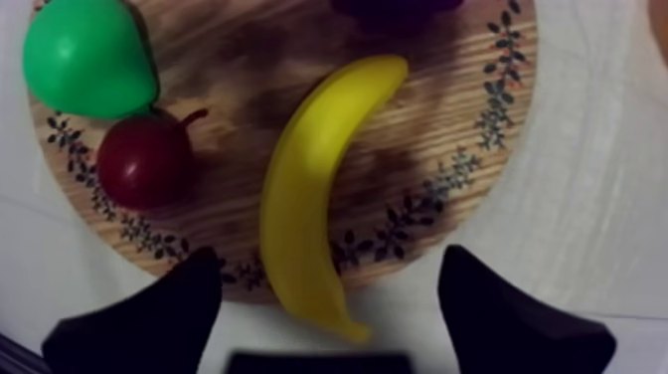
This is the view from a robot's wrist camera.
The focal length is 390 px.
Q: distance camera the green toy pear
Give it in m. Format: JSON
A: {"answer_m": 0.140}
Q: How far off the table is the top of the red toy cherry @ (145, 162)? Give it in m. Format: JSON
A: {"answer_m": 0.044}
